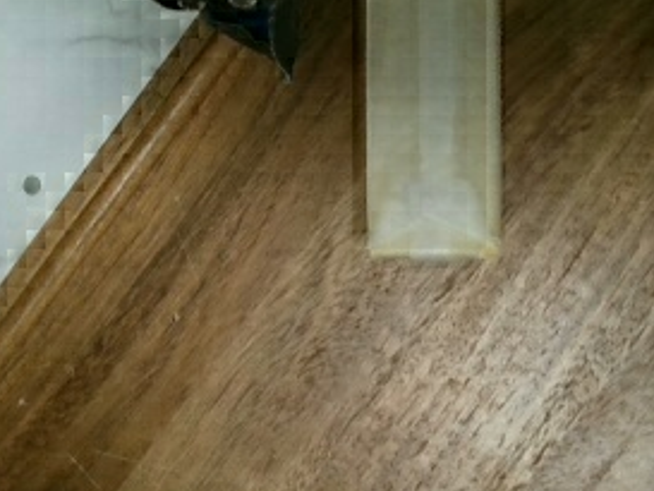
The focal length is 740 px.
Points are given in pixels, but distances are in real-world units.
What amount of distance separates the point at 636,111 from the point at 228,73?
0.114 metres

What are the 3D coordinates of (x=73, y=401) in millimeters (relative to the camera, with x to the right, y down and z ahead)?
(-75, 46, 223)

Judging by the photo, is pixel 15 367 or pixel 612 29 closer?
pixel 612 29

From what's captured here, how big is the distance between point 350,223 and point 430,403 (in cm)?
5.5

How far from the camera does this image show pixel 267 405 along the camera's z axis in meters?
0.214

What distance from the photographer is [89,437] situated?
0.727ft

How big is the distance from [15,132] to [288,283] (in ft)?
0.348

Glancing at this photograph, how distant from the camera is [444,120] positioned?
17.3cm

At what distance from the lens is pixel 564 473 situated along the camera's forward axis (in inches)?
7.95

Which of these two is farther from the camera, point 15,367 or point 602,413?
point 15,367

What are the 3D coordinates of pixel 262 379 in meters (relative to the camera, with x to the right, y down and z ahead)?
(-0.019, 0.039, 0.214)

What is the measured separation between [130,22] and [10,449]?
0.447 ft

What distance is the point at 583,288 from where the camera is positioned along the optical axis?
0.200 m

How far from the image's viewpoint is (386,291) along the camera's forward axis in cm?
20.9

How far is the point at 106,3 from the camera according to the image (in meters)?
0.236

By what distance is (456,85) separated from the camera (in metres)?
0.172

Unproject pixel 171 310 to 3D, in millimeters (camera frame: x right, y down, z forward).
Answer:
(-46, 19, 218)

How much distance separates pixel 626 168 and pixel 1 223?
19.2cm

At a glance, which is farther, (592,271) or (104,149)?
(104,149)

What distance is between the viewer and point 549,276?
20.1cm
